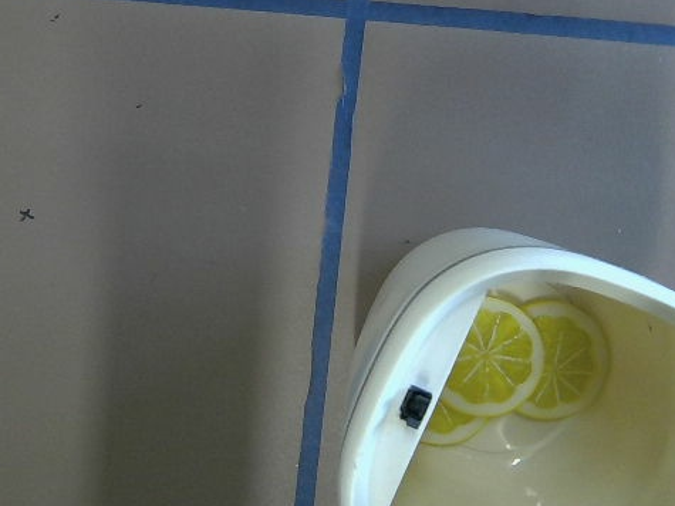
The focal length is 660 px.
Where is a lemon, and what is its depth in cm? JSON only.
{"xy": [573, 375], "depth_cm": 33.4}
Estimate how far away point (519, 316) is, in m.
0.332
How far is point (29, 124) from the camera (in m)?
0.356
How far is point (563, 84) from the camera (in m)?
0.336
